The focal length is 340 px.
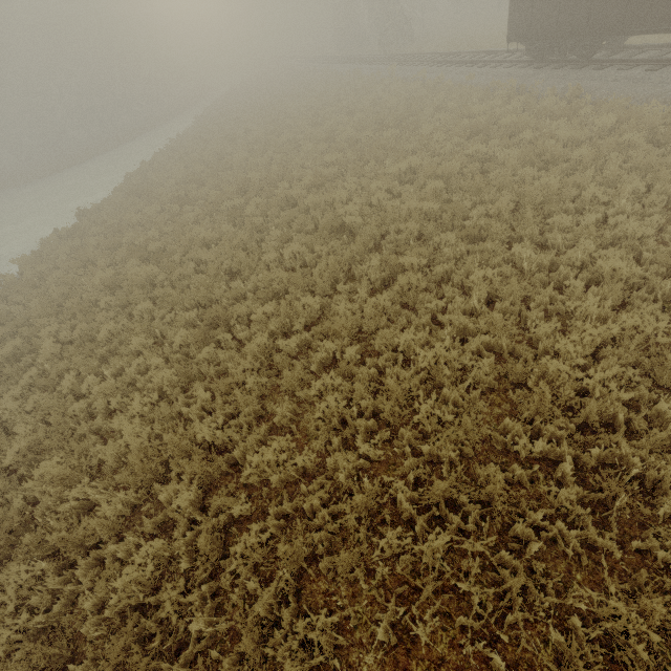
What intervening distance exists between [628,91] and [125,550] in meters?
18.0

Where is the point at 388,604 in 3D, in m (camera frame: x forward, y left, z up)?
(3.56, -0.56, -2.85)

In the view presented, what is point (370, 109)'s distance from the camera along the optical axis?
18.4 metres

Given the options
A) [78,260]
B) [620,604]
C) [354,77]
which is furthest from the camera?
[354,77]

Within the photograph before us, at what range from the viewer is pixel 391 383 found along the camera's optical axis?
17.1ft

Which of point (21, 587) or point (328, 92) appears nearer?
point (21, 587)

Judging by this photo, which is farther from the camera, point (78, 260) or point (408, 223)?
point (78, 260)

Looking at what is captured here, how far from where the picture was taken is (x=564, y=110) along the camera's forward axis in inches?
439

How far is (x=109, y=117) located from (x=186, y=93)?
26326 millimetres

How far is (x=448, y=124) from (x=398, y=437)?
547 inches

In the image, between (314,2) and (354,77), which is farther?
(314,2)

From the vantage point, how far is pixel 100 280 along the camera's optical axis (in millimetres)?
11203

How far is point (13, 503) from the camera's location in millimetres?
6102

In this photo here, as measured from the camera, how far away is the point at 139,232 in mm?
14672

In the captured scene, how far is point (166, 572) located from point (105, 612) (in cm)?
78

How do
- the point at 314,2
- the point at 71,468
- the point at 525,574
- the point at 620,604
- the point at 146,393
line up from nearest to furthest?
the point at 620,604 → the point at 525,574 → the point at 71,468 → the point at 146,393 → the point at 314,2

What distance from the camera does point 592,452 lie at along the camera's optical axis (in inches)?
165

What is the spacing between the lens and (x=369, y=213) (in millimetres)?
10148

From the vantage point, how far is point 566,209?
314 inches

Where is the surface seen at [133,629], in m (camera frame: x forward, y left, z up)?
(4.26, 2.56, -3.73)
